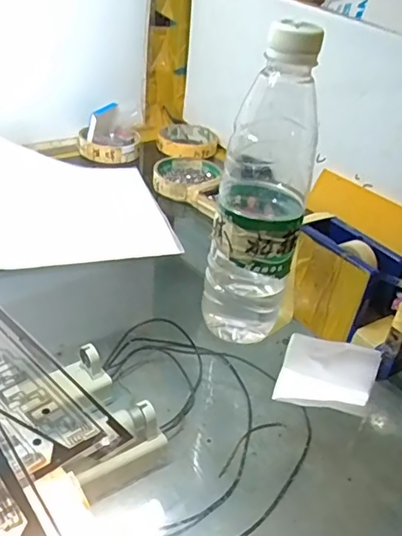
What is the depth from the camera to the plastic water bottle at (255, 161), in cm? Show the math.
Opposite edges: (298, 21), (231, 342)
True size across the line of sight ≈ 24.2 cm
Size in the image = √((298 - 231)² + (342 - 21)²) = 328 px
Focal length ≈ 520 px
Depth = focal length · true size / size in the image = 520 · 24.2 / 328 = 38.4 cm
